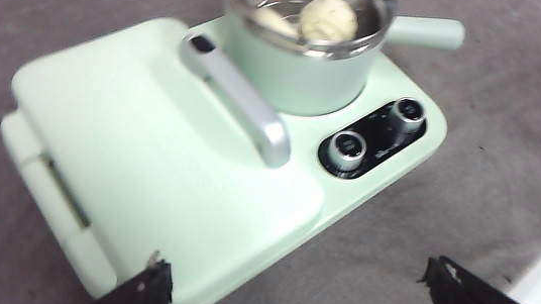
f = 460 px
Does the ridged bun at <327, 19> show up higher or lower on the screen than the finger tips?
Higher.
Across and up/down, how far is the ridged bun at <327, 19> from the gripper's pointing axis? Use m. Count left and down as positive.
-0.022, -0.047
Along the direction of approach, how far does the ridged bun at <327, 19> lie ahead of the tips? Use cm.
33.1
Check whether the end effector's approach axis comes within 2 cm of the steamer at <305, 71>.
Yes.
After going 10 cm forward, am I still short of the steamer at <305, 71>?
Yes.
